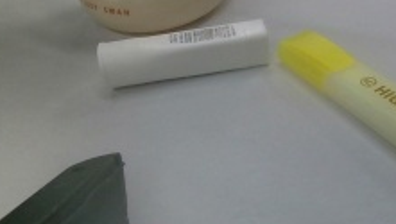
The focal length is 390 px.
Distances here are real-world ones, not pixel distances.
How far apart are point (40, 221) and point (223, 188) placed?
96 millimetres

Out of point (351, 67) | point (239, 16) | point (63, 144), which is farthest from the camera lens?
point (239, 16)

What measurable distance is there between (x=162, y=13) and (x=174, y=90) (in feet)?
0.193

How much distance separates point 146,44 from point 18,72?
0.094 metres

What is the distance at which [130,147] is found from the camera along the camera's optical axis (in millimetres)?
187

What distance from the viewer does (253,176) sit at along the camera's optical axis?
158 mm

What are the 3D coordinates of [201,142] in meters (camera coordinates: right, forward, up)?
(0.002, 0.179, -0.014)

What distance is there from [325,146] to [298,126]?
1.7 cm

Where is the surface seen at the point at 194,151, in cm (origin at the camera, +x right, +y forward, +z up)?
(-0.1, 17.6, -1.8)

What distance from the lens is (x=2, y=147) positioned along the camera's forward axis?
0.206 metres

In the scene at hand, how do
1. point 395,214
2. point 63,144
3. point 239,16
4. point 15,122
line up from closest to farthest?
point 395,214
point 63,144
point 15,122
point 239,16

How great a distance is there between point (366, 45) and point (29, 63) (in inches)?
8.02

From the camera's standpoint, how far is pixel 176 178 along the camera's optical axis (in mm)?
166

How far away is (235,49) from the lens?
0.675ft

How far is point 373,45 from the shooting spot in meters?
0.210

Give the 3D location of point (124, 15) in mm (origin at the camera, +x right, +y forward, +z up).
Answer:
(-42, 248, 57)

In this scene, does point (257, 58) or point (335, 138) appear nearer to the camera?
point (335, 138)

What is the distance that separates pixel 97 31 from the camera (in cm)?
28.0

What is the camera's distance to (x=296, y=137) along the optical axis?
0.554 ft

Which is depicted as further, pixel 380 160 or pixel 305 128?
pixel 305 128

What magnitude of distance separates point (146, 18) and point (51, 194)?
18.4 centimetres

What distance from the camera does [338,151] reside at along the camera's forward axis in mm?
157
